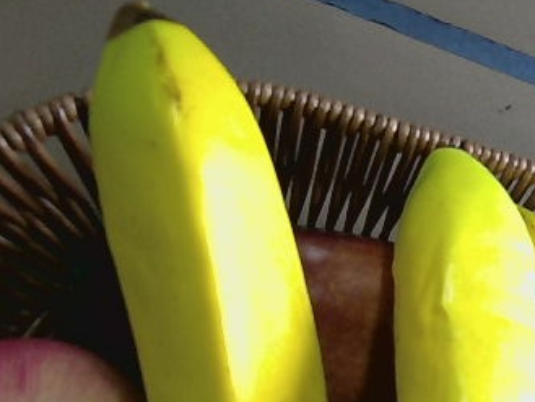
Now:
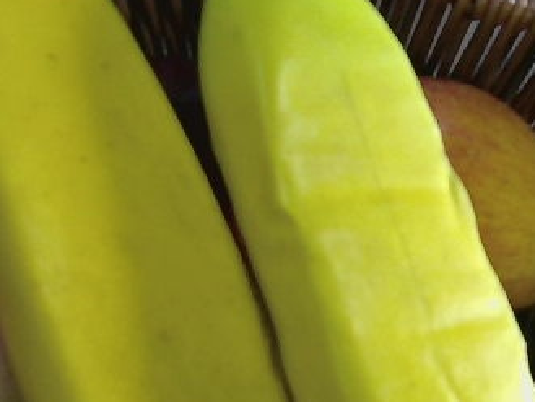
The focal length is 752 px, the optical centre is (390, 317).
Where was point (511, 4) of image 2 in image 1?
[427, 135]
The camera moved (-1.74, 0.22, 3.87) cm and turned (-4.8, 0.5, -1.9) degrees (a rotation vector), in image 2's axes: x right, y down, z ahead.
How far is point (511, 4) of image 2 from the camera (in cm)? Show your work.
Match in image 1: (427, 135)
Lens distortion: small
With the camera's turn undone = (427, 135) rotated by (4.8, -0.5, 1.9) degrees = (428, 68)
Shift in x = 428 − 511 = -83 px
Pixels from centre = 428 − 390 = 38 px
Depth = (focal length × move right − pixels from centre × move ahead) / shift = (752 × (-1.74) − 38 × 3.87) / (-83) = (-1308.48 − 147.06) / (-83) = -1455.54 / (-83) = 17.5 cm
